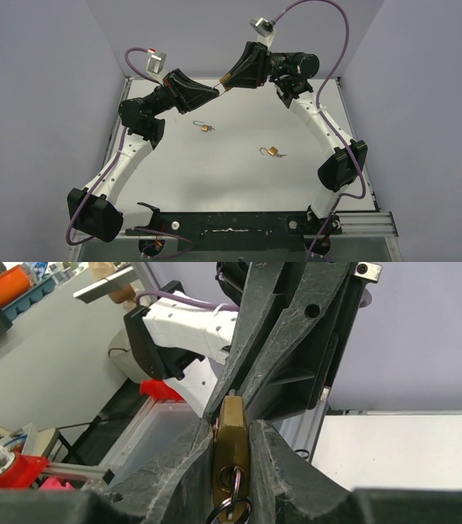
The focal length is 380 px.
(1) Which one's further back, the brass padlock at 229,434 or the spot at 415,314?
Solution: The spot at 415,314 is further away.
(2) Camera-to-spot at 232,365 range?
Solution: Roughly 7.4 inches from the viewpoint.
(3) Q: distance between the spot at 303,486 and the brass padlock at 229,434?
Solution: Best guess: 1.7 inches.
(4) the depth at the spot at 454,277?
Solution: Depth: 23.5 inches.
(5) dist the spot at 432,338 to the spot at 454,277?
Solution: Around 4.8 inches, point to point.
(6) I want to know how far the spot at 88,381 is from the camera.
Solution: 105.4 inches from the camera.
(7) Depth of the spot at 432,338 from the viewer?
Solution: 26.9 inches from the camera.
